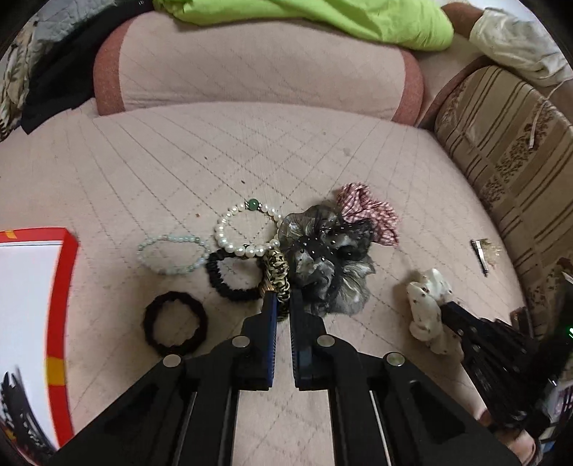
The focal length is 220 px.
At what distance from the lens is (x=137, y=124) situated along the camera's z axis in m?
0.281

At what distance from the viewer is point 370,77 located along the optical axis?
0.381 metres

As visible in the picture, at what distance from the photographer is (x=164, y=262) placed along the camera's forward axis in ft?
0.590

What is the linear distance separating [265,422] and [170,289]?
13.5 cm

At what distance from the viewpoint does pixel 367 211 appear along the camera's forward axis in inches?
7.75

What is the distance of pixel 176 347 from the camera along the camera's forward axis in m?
0.145

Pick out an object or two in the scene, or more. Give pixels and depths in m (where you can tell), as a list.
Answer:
- bed (249, 149): 0.280 m
- grey scrunchie (323, 258): 0.167 m
- pearl bracelet (245, 229)
- leopard scrunchie (278, 267): 0.133 m

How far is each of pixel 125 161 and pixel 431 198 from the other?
462 mm

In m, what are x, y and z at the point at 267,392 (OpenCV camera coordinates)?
(-0.015, 0.123, 0.140)

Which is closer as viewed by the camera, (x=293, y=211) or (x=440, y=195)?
(x=293, y=211)

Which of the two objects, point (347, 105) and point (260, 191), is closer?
point (260, 191)

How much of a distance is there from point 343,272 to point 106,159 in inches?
13.13

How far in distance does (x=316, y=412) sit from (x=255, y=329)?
12.3 centimetres

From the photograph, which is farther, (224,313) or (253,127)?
(253,127)

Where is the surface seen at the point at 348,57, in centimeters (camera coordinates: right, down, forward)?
(13.0, -36.7, 34.7)

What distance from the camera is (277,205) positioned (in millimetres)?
239

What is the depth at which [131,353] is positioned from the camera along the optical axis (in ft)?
0.427

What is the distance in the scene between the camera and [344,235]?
0.170m
